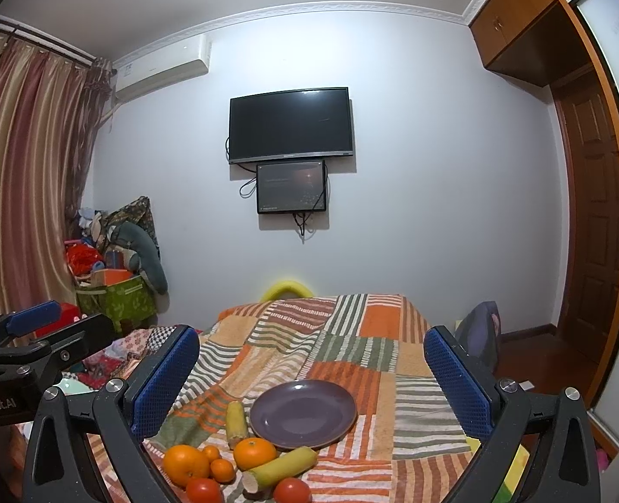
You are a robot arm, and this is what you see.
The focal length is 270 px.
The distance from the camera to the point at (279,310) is 81.6 cm.
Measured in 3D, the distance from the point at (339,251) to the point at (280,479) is 135.2 cm.
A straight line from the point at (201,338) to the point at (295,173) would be 103.8 cm long.
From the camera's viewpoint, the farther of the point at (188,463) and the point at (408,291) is the point at (408,291).
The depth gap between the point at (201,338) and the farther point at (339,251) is 85.5 cm.
